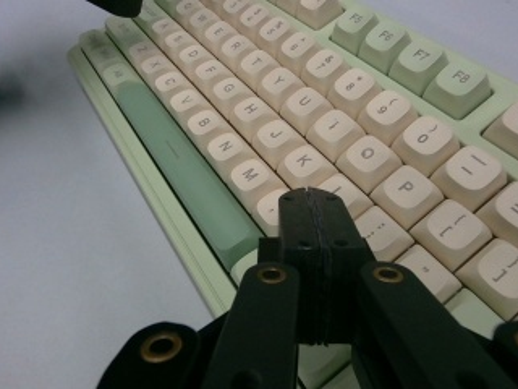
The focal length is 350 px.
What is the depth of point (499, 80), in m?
0.14
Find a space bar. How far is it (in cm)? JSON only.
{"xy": [230, 230], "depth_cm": 12.6}
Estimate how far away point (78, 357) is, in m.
0.14
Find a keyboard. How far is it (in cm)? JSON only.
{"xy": [261, 98], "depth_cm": 16.4}
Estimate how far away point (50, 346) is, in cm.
14.4
